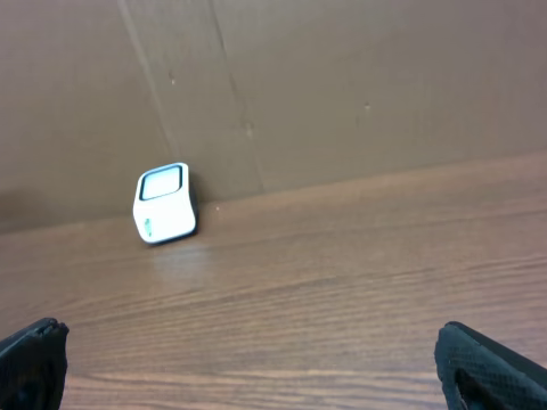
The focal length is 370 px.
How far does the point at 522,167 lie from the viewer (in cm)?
51.9

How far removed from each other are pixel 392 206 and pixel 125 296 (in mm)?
371

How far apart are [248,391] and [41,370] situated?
0.252 meters

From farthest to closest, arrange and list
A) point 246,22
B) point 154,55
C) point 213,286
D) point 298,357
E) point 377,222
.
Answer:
point 154,55 > point 246,22 > point 377,222 > point 213,286 > point 298,357

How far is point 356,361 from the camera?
0.301m

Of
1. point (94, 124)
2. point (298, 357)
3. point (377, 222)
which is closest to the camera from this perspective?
point (298, 357)

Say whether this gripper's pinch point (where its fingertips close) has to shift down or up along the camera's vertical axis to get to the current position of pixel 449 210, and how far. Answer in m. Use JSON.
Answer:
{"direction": "up", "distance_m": 0.028}

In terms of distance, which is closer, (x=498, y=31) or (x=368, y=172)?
(x=498, y=31)

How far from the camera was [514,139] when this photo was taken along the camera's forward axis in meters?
0.556

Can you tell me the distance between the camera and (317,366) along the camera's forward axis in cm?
30.6

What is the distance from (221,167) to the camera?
25.74 inches

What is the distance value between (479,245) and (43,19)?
70.9 centimetres

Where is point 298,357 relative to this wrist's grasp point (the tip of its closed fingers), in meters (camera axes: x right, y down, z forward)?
(0.025, 0.097, 0.224)

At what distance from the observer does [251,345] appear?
34.3 cm

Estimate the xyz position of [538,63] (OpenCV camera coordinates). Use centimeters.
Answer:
(35.6, -19.1, 50.5)

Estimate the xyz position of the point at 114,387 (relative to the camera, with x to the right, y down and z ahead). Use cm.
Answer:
(-14.7, 16.9, 33.5)

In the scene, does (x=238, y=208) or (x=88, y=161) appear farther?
(x=88, y=161)

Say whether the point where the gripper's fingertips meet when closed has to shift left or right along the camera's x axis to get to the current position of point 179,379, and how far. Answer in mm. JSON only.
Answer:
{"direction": "left", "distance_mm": 81}

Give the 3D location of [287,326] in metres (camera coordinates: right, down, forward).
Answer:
(0.013, 0.116, 0.355)

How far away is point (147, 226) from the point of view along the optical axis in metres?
0.555

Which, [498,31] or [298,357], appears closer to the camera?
[298,357]

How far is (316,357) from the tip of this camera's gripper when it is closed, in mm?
243

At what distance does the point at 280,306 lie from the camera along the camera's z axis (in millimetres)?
381

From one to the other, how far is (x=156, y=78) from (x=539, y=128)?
585mm

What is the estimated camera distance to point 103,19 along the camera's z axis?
564mm

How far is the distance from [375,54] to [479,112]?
0.572ft

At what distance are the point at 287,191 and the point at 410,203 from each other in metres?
0.209
